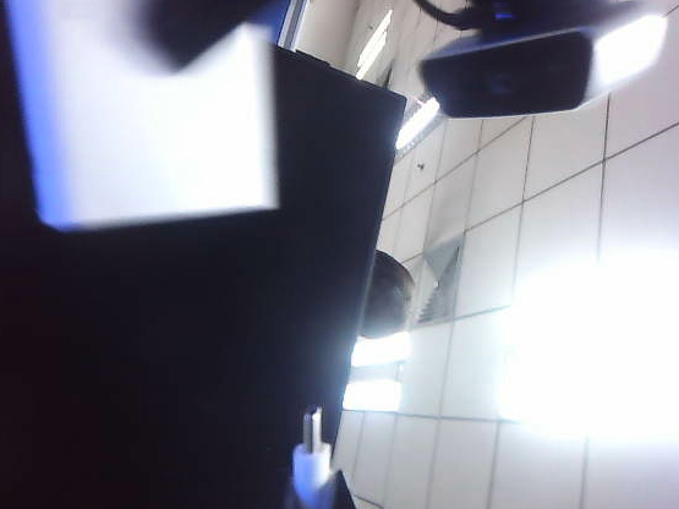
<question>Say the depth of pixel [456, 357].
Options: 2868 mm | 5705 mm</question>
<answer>2868 mm</answer>
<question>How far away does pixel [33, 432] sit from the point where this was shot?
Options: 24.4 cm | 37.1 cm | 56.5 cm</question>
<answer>37.1 cm</answer>
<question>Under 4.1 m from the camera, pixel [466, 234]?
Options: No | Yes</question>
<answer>Yes</answer>
